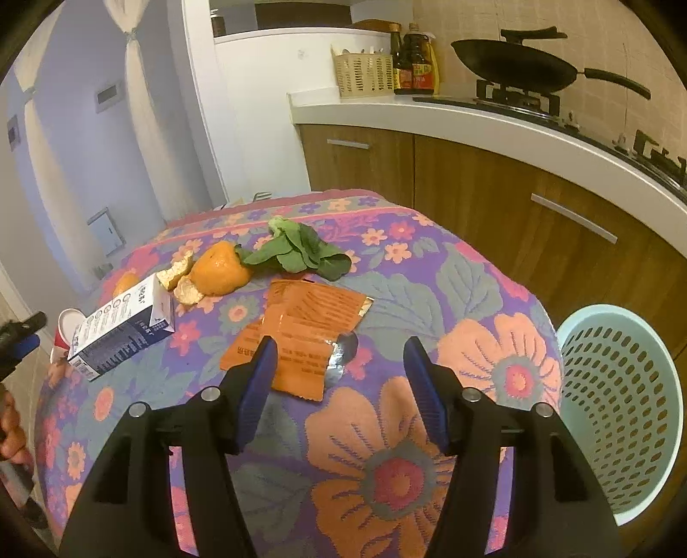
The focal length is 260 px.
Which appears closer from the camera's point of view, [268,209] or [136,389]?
[136,389]

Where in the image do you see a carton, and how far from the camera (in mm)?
(122,328), 168 mm

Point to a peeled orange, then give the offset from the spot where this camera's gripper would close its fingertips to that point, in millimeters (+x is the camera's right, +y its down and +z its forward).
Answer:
(221, 270), offset (-110, -44, 91)

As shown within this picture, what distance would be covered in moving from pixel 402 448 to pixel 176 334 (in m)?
0.20

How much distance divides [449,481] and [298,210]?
320mm

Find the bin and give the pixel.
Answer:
(618, 407)

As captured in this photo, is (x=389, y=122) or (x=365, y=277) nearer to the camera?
(x=365, y=277)

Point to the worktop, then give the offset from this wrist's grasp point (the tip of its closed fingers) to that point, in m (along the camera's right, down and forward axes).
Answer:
(429, 274), offset (0.070, -0.040, 0.081)

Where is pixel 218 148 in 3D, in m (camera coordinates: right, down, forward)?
(-0.306, -0.323, 0.544)

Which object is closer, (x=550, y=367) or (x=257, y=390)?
(x=257, y=390)

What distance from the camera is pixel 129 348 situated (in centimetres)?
17.9

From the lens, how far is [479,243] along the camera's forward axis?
0.42 m

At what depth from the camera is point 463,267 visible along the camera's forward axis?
8.22 inches

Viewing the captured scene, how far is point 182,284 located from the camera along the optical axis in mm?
222

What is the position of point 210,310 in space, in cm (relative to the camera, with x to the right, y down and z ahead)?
(-11.9, 2.8, 21.8)

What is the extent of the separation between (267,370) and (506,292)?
182mm

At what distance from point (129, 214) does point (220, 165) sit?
1543mm

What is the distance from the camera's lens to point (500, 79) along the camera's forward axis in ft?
1.23

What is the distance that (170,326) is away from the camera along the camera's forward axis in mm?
197

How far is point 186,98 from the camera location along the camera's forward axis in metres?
0.55

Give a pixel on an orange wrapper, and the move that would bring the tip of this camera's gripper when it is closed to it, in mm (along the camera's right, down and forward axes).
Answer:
(305, 330), offset (-22, -7, 18)

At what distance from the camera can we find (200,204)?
88.5cm
